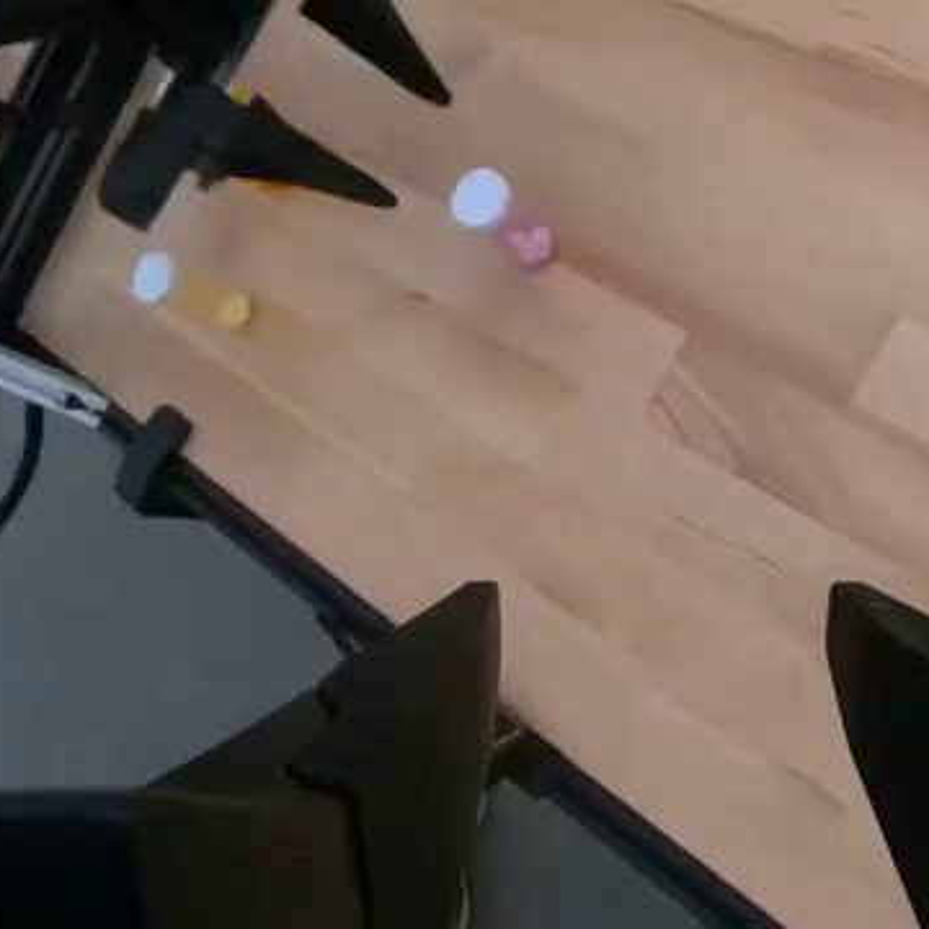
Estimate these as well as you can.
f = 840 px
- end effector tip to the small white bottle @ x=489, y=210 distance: 28.4 cm.
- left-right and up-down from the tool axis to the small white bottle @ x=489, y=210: Left 5.5 cm / up 3.5 cm.
